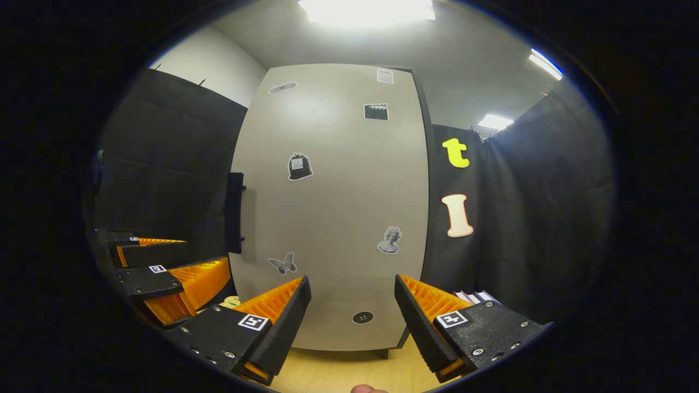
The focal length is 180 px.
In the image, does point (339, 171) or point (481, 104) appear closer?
point (339, 171)

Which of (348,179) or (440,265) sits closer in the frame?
(348,179)

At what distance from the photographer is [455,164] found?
3.341 ft

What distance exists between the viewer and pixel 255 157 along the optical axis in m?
0.24

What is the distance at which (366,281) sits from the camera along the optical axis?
0.817ft

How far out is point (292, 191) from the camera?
9.58 inches

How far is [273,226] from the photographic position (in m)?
0.24

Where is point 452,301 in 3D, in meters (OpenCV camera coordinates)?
(0.064, 0.072, 0.078)

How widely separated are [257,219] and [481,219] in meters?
1.14

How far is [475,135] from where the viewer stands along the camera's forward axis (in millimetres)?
1098

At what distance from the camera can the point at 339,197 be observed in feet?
0.85

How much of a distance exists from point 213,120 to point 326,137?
2.808 ft

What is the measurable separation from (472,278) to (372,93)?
1.12m

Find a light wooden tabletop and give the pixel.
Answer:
[327, 376]

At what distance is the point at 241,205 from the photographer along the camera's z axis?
0.755 ft

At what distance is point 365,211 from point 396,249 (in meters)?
0.09

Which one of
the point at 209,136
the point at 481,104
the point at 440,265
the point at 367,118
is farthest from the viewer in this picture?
the point at 481,104

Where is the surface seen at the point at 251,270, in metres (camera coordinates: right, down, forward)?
(-0.154, 0.123, 0.220)
